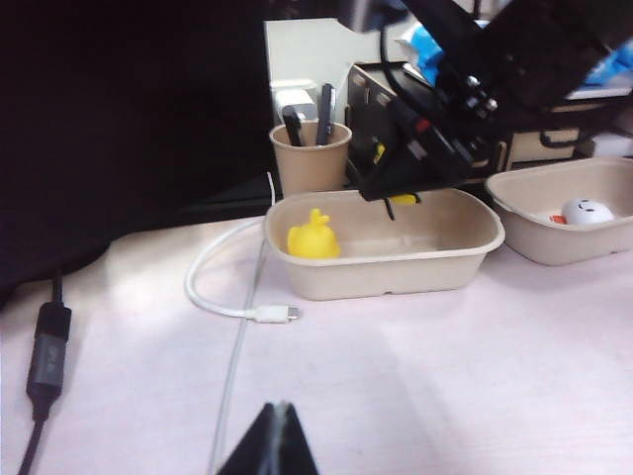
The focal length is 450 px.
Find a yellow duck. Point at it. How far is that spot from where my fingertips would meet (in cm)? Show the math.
Where the fingertips would meet: pixel (280, 418), depth: about 9.5 cm
Yellow duck: pixel (313, 239), depth: about 33.8 cm
Forward = object depth - fingertip depth = 33.8 - 9.5 = 24.3 cm
Right of the fingertips: about 0.0 cm
Down from the fingertips: about -3.7 cm
Straight-line distance = sqrt(forward^2 + right^2 + down^2) = sqrt(24.3^2 + 0.0^2 + (-3.7)^2) = 24.6 cm
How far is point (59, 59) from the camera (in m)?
0.269
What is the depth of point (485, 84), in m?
0.242
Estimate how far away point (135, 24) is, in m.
0.294
